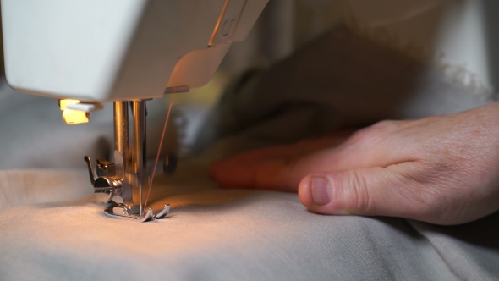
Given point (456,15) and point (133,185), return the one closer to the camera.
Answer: In the comparison between point (456,15) and point (133,185), the closer to the camera is point (133,185).
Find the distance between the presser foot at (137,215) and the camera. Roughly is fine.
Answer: The presser foot at (137,215) is at a depth of 0.41 metres.
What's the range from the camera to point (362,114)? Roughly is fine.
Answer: From where the picture was taken, point (362,114) is about 0.59 metres away.
